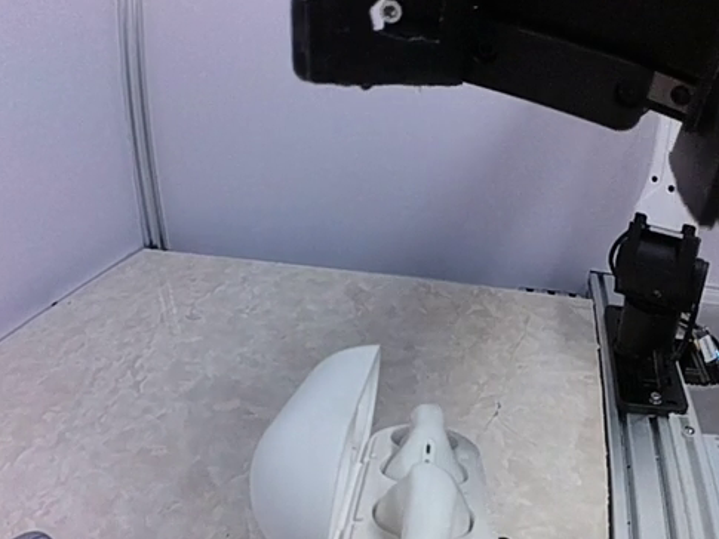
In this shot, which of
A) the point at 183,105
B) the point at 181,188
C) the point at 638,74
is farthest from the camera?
the point at 181,188

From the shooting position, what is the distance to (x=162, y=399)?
46.7cm

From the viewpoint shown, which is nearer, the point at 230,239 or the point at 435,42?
the point at 435,42

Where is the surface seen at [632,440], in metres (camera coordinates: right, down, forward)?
(0.227, 0.142, 0.380)

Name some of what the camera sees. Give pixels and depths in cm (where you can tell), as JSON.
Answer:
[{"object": "metal rail", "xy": [678, 510], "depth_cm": 30.3}, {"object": "case", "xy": [312, 465]}]

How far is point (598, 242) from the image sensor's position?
0.67 metres

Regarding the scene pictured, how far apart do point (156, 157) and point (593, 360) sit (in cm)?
75.5

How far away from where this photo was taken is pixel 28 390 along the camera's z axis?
0.48m

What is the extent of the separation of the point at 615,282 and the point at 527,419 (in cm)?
15.7

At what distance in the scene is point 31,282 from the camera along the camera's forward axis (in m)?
0.66

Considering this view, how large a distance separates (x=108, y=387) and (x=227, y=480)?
198 millimetres

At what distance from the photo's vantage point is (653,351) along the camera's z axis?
0.46 m

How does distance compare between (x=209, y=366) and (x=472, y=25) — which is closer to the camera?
(x=472, y=25)

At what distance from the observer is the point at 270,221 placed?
83.1 centimetres

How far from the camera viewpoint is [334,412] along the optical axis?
0.256ft

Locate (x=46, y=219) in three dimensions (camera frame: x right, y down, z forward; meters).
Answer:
(-0.462, -0.079, 0.679)

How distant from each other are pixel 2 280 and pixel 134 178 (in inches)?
12.33

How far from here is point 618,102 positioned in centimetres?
11.9
